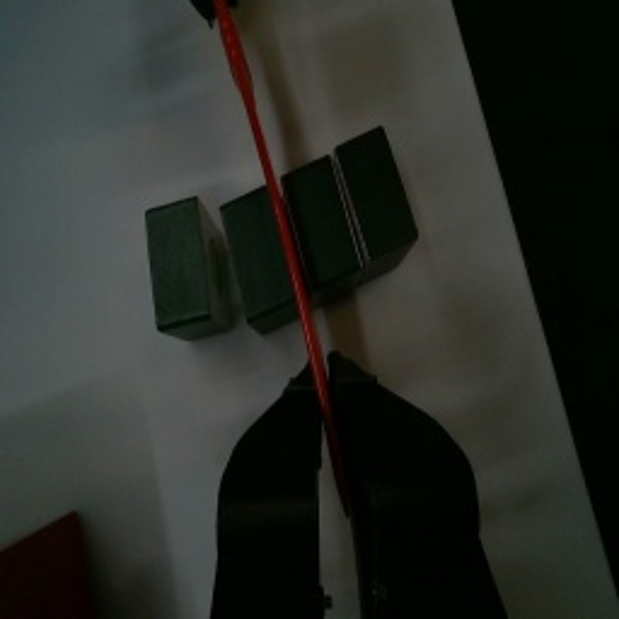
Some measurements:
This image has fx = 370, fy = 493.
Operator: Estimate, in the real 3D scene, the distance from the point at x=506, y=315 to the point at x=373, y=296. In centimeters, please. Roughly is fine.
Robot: 6 cm.
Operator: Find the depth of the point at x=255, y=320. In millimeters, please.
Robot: 147 mm.
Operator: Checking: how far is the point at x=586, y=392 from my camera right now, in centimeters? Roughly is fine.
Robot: 18 cm.
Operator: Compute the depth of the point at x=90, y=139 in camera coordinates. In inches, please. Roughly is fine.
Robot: 8 in.
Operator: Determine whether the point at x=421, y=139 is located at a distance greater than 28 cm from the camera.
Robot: Nope.
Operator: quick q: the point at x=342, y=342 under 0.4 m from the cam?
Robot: Yep.
